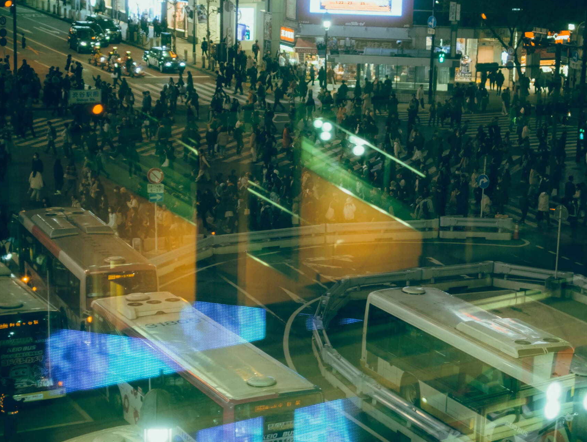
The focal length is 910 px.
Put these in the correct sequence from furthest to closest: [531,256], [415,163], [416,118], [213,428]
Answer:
[416,118]
[415,163]
[531,256]
[213,428]

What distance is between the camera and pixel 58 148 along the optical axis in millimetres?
38285

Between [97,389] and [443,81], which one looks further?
[443,81]

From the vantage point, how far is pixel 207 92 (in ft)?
170

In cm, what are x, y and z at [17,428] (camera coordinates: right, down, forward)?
(-485, 363, 1601)

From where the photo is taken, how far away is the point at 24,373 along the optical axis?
1666cm

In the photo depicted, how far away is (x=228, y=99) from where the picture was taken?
140ft

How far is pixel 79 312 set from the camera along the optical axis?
18.7 m

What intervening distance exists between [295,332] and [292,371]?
6478mm

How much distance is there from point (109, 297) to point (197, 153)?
59.0ft

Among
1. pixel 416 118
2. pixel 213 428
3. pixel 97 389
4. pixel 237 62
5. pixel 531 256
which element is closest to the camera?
pixel 213 428

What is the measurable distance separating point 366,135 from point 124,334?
2460 centimetres

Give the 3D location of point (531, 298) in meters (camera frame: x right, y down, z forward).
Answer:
(5.96, 1.95, 22.58)

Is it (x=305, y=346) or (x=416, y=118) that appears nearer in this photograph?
(x=305, y=346)

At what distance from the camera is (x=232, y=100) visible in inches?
1704

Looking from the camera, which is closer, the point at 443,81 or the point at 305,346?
the point at 305,346

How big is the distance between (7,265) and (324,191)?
1264 cm

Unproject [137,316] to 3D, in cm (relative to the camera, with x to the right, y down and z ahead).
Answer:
(-281, 172, 1642)

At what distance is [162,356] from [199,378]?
1.35 meters

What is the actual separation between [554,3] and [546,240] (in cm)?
3734

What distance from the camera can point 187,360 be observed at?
1446 cm

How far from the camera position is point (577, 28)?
55.6 m

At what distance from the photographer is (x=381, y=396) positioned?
15.3 metres
